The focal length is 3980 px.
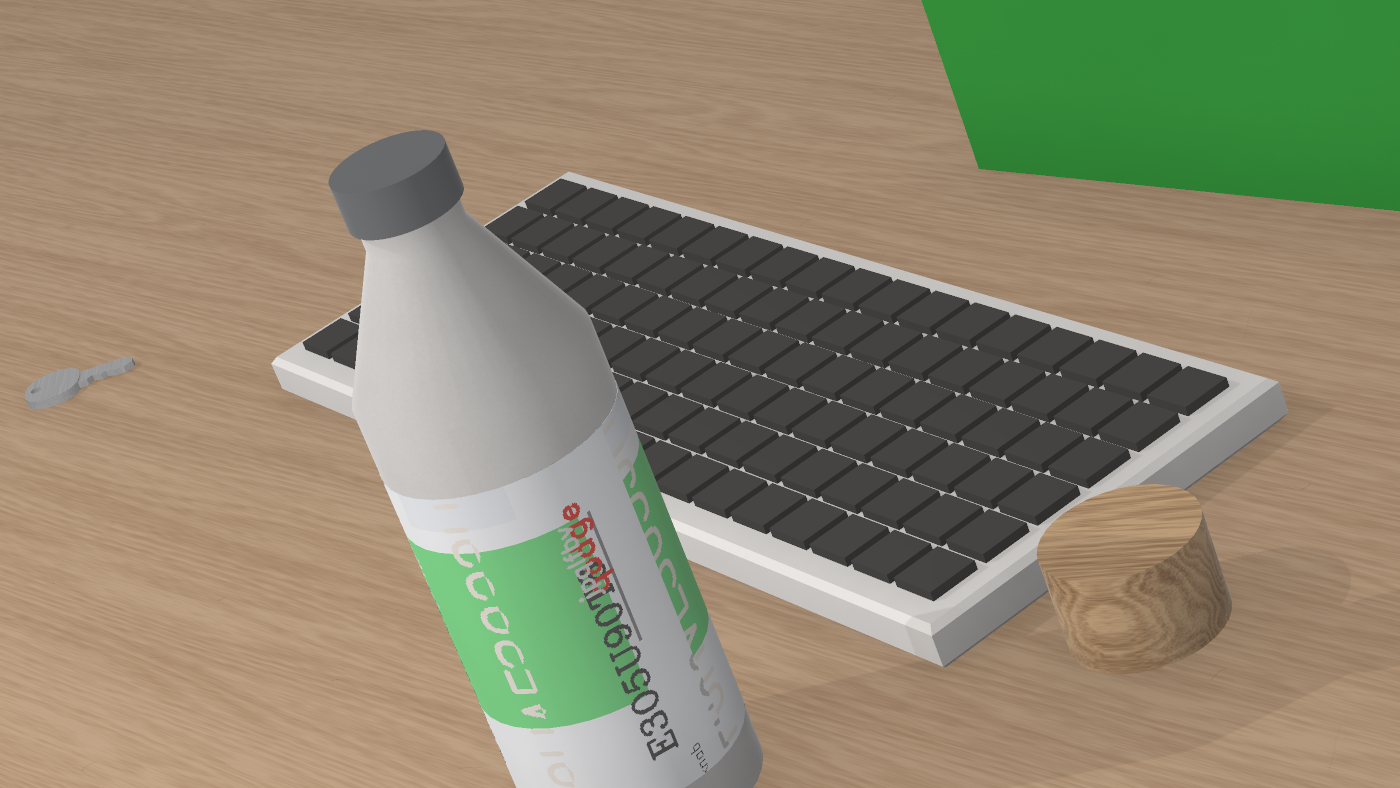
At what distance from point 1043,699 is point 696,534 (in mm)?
145

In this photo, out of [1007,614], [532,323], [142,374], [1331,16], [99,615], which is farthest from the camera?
[142,374]

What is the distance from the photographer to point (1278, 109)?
1.19 meters

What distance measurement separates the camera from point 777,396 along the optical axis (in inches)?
46.22

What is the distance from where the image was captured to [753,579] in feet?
3.64

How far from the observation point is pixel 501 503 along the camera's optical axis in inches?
38.02

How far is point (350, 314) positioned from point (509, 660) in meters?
0.35

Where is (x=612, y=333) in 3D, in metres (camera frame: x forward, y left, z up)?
(1.245, 0.027, 0.019)

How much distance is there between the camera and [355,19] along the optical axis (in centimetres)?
161.5

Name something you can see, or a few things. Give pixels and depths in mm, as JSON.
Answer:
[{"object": "cylinder", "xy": [1134, 579], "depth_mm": 999}, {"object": "keyboard", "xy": [852, 410], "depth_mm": 1148}]

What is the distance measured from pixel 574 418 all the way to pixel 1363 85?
1.017 ft

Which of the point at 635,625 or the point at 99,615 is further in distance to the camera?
the point at 99,615

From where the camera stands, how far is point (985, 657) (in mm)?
1043

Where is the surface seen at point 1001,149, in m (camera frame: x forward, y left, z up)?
(1.286, -0.097, 0.079)

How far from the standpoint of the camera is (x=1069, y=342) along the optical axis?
1.14 metres

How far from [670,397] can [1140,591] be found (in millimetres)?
232

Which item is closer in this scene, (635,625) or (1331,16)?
(635,625)

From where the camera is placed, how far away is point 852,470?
1118mm
